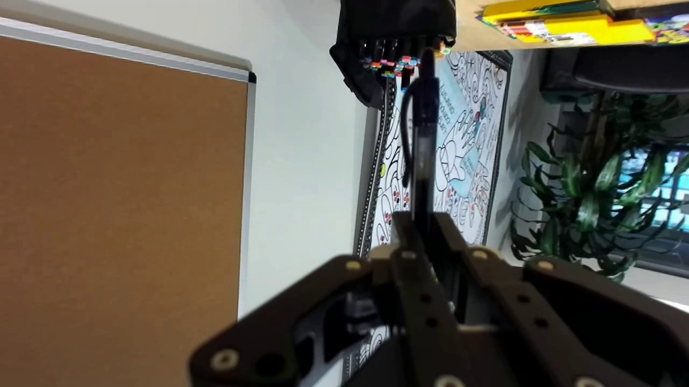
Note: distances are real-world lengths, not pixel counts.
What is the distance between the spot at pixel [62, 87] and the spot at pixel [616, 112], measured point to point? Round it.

approx. 2.31 metres

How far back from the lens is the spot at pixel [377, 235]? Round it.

approx. 1.18 metres

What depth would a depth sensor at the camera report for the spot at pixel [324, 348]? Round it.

approx. 0.11 metres

